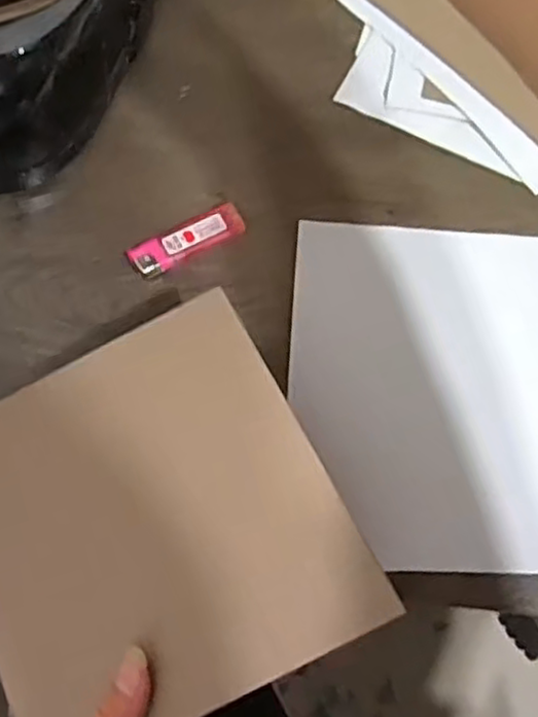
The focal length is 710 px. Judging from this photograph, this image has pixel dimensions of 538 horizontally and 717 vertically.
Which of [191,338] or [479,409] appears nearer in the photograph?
[191,338]

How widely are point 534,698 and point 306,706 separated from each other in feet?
1.086

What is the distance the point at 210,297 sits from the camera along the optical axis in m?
0.383

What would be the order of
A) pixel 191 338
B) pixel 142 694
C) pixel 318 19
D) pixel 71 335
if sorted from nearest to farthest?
pixel 142 694
pixel 191 338
pixel 71 335
pixel 318 19

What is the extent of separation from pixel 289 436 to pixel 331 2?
349 mm

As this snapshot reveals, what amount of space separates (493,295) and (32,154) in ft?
0.999

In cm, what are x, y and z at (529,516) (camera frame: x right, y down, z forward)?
(14.6, 9.0, 44.4)

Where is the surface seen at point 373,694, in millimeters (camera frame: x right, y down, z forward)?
(140, 474, 1068)

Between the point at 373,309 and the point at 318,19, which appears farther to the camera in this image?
the point at 318,19

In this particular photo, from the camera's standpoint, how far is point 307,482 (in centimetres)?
35.0

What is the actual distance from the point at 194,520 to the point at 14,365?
0.499ft

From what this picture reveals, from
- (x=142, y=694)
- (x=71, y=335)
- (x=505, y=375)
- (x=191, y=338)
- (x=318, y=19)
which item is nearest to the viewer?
(x=142, y=694)

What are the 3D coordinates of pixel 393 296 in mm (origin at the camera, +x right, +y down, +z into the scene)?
(75, -40, 463)

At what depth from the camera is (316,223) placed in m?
0.465

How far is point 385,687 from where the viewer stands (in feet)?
3.535

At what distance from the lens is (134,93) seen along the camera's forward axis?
0.479 meters

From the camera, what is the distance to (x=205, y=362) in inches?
14.48

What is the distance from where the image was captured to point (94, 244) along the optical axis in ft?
1.452

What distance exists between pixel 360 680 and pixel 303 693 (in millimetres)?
83

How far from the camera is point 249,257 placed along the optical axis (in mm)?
470

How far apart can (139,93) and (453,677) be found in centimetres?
95.4

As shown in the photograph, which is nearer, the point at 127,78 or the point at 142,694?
the point at 142,694

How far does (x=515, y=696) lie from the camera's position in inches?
43.64
